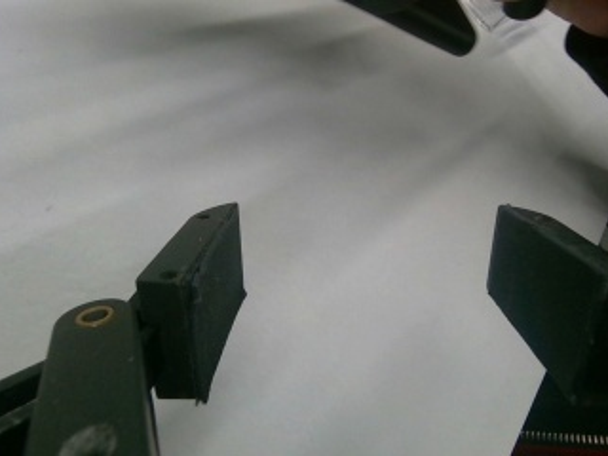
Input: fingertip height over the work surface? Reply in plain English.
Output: The tool tip's height over the work surface is 60 mm.
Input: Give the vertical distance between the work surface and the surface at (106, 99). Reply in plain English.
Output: Measured up from the work surface, the surface at (106, 99) is at 0 mm.
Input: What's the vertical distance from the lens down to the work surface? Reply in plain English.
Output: The lens's height over the work surface is 145 mm.
